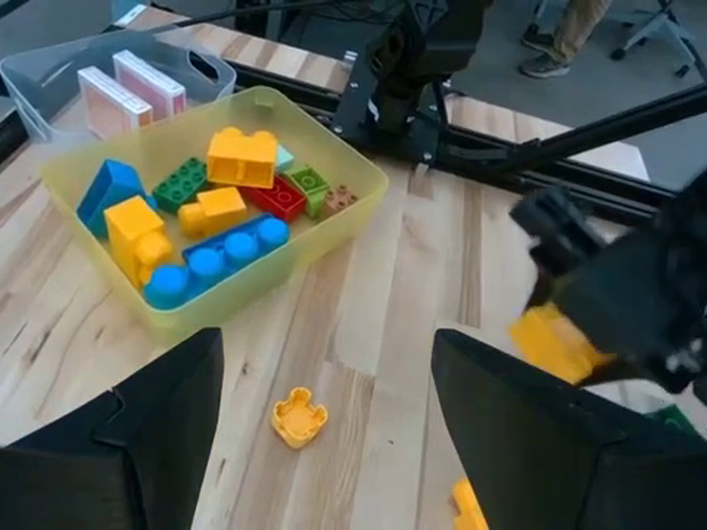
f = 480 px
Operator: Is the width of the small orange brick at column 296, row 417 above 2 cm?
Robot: yep
